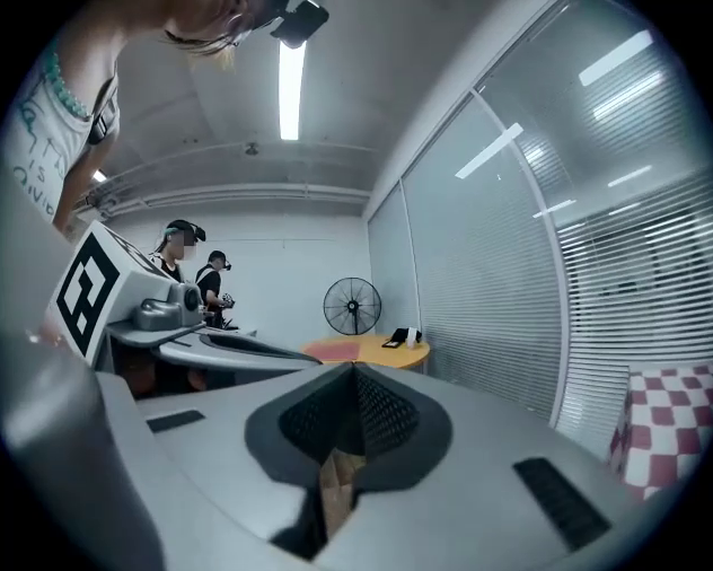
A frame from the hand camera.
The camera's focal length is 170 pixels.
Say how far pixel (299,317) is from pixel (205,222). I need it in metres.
The direct distance between pixel (299,317) and pixel (205,222) works out to 2.20 m.
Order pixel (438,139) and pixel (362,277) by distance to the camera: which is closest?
In this photo, of pixel (438,139) and pixel (362,277), the one closer to the camera is pixel (438,139).
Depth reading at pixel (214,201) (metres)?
The range from the camera to pixel (214,201) is 2.07 m.
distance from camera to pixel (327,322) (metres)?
The picture puts pixel (327,322) at a depth of 2.36 m.
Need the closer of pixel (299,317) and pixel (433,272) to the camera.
From the camera's viewpoint, the closer of pixel (299,317) and pixel (433,272) is pixel (433,272).
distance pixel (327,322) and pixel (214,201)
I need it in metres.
From pixel (327,322) to pixel (214,201) it is 2.62 m.
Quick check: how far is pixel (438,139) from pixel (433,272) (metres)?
The real-world distance between pixel (438,139) and pixel (433,272) is approximately 1.07 m.
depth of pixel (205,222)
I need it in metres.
The camera sees pixel (205,222) at a depth of 2.13 m.
